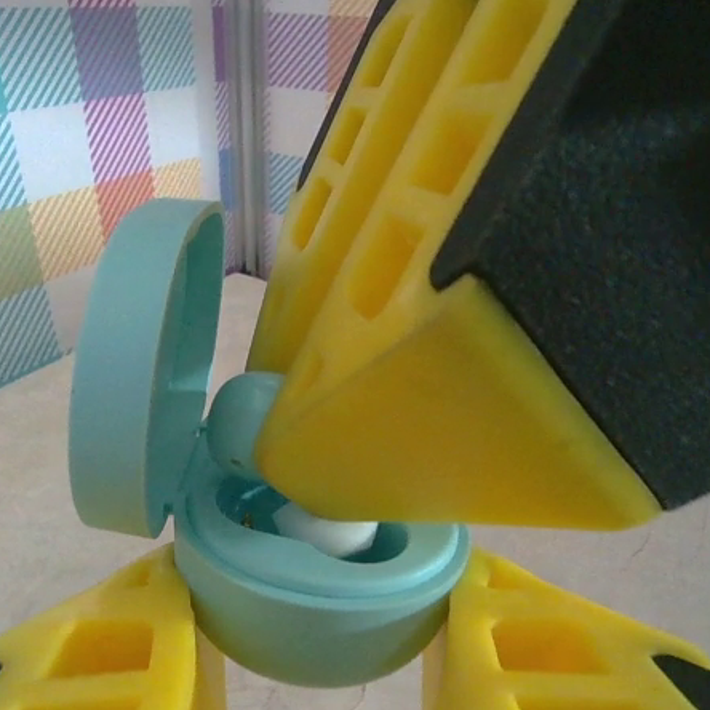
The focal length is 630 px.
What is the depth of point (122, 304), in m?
0.060
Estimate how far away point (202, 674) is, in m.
0.064
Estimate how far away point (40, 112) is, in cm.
62.0
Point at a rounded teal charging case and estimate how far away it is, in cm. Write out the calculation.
Location: (312, 619)
Edges: (93, 287), (387, 673)
Span in pixels = √((387 − 93)² + (673 − 287)²) = 485 px
Physical span ≈ 5.4 cm
Depth = focal length × physical span / span in pixels = 630 × 5.4 / 485 = 7.0 cm
